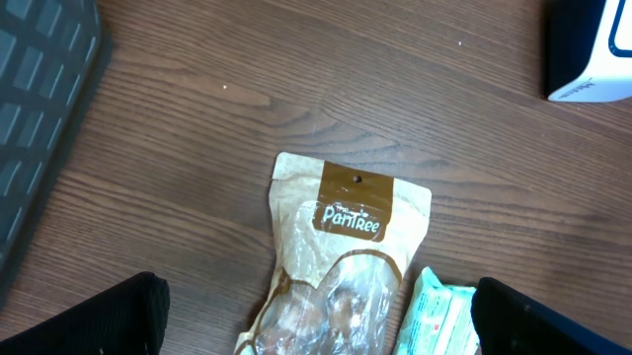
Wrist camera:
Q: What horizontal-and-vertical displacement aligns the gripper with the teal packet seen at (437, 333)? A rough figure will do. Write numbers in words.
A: right by one hundred nine millimetres and down by one hundred eighty millimetres
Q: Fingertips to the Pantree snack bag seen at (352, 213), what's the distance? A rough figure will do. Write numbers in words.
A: one hundred ninety millimetres
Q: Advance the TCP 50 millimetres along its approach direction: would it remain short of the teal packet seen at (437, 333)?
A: yes
